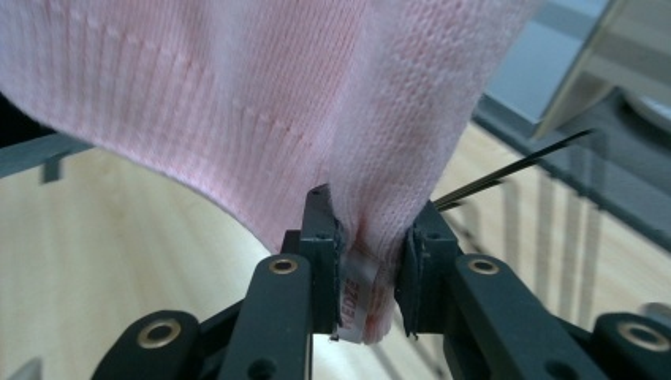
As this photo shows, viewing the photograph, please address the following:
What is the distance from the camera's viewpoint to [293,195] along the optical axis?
13.4 cm

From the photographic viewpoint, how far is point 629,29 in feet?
3.416

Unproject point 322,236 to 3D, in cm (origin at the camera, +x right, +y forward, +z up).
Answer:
(-0.3, 7.9, -1.1)

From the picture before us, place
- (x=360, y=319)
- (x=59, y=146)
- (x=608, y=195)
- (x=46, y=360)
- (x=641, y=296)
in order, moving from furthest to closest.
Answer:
1. (x=59, y=146)
2. (x=608, y=195)
3. (x=641, y=296)
4. (x=46, y=360)
5. (x=360, y=319)

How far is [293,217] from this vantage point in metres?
0.138

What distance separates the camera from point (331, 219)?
87mm

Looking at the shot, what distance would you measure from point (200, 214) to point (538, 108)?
1383mm

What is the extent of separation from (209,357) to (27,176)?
50.8 cm

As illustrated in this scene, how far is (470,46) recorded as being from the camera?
61 millimetres

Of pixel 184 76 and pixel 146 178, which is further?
pixel 146 178

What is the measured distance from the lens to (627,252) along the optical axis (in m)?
0.372

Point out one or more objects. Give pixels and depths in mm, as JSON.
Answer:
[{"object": "small white label", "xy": [356, 304], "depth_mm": 97}]

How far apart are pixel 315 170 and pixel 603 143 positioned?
1.697 m

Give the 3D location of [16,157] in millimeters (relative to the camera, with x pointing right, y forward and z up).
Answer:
(-1203, 1291, 122)

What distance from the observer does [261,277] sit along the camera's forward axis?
0.067 metres

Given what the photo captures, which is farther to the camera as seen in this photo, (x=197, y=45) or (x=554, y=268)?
(x=554, y=268)

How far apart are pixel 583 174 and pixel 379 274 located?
149.9cm

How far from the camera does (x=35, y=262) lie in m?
0.345
